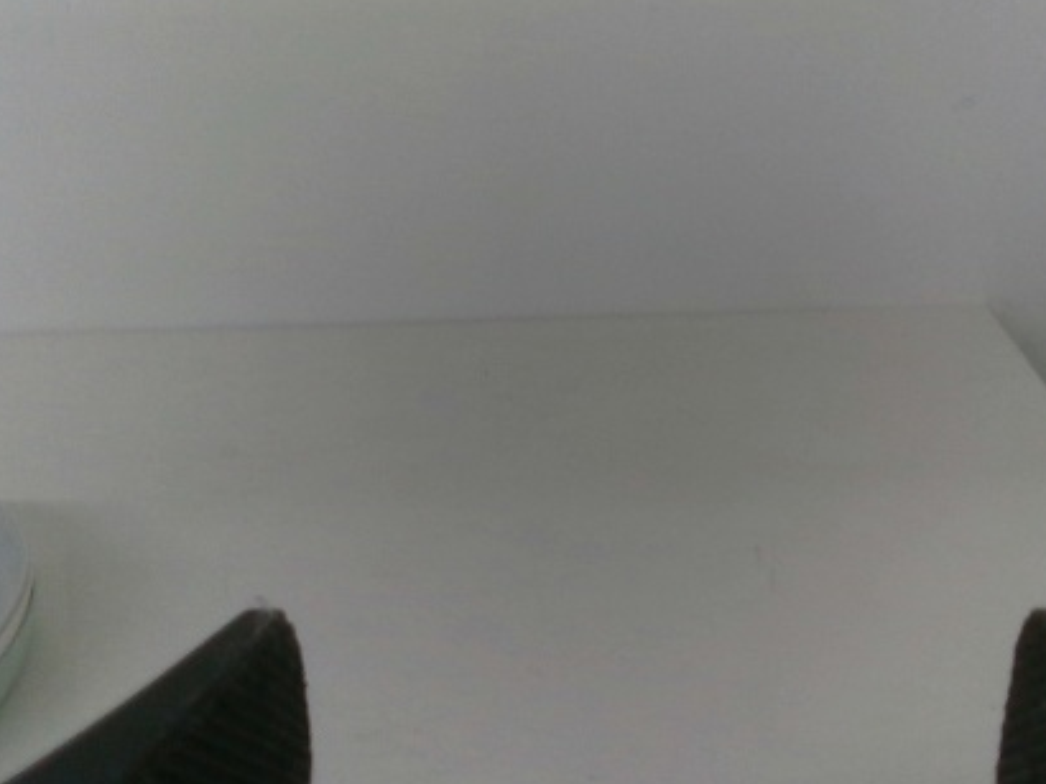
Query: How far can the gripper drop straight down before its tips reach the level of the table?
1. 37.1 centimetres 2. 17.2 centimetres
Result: 2. 17.2 centimetres
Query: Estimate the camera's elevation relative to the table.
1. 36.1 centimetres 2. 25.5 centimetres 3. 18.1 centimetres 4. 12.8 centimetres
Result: 2. 25.5 centimetres
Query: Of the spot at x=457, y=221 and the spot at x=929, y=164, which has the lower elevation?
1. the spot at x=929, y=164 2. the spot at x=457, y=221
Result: 2. the spot at x=457, y=221
